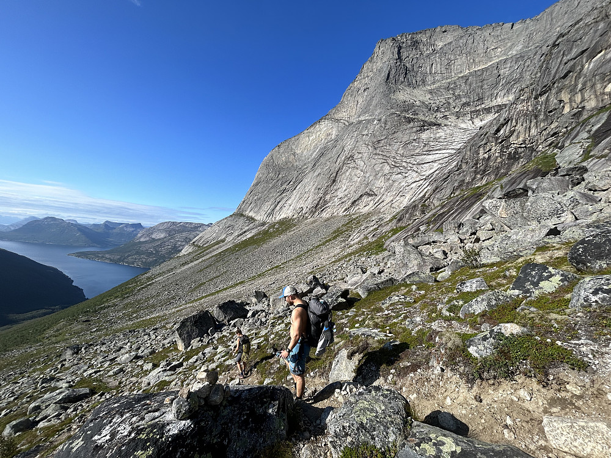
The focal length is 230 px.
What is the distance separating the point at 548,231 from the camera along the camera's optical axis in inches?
476

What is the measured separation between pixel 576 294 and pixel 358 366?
6332 millimetres

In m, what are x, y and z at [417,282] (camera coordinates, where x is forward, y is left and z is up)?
(13.53, -6.49, -3.11)

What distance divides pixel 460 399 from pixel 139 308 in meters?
66.1

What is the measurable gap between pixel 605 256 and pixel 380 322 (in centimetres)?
747

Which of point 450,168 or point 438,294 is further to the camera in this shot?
point 450,168

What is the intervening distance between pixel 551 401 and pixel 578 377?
81 centimetres

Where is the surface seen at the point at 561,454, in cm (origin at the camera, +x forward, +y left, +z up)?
(365, -401, -354)

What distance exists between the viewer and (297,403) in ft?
22.0

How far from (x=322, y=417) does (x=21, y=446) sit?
12.8m

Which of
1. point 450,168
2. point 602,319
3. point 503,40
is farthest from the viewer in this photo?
point 503,40

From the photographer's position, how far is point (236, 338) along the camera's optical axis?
444 inches

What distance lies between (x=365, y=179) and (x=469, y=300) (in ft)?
206

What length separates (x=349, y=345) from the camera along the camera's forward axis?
870cm

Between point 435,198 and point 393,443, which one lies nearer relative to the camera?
point 393,443

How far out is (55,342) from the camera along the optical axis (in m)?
41.8

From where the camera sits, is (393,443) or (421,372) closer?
(393,443)

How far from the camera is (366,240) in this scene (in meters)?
40.2

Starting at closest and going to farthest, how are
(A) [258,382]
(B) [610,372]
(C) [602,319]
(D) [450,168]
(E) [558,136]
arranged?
1. (B) [610,372]
2. (C) [602,319]
3. (A) [258,382]
4. (E) [558,136]
5. (D) [450,168]

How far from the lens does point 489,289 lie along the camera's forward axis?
9.10 metres

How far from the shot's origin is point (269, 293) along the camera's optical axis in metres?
29.6

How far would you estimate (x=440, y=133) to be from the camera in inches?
2362

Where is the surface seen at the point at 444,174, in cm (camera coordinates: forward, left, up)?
(4322, -2582, 1016)
